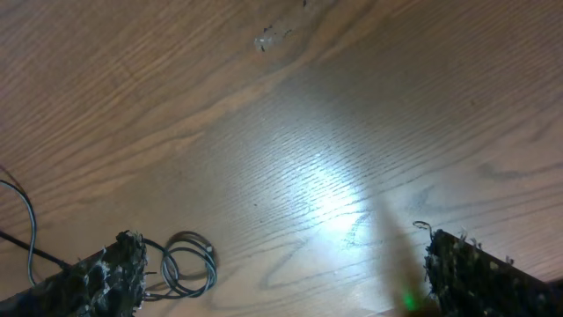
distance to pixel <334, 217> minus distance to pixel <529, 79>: 0.08 metres
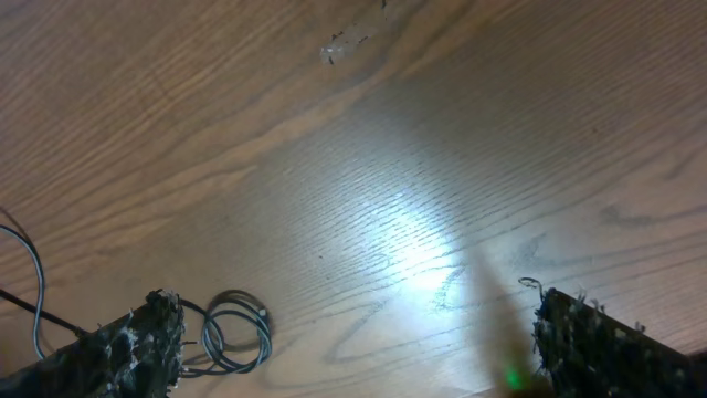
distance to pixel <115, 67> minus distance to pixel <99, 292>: -0.10 metres
